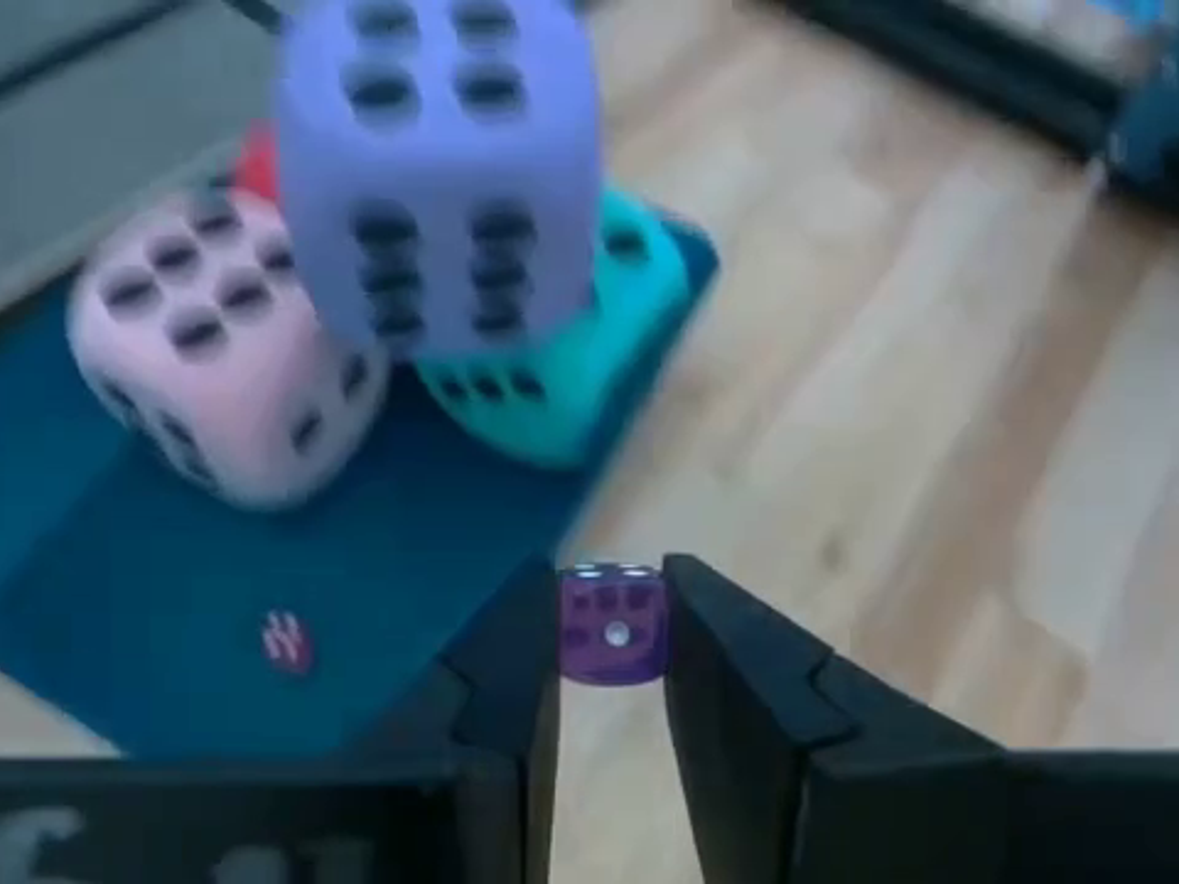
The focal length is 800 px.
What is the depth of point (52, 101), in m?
1.597
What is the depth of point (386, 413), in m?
0.327
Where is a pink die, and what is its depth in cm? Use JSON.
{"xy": [217, 369], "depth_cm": 23.9}
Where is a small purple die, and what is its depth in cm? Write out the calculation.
Location: (615, 593)
Opposite edges: (614, 566), (614, 683)
Apparent size = 683 − 566 = 117 px
Real size ≈ 1.5 cm
Depth = focal length × real size ÷ apparent size = 800 × 1.5 ÷ 117 = 10.3 cm
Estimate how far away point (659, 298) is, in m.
0.277
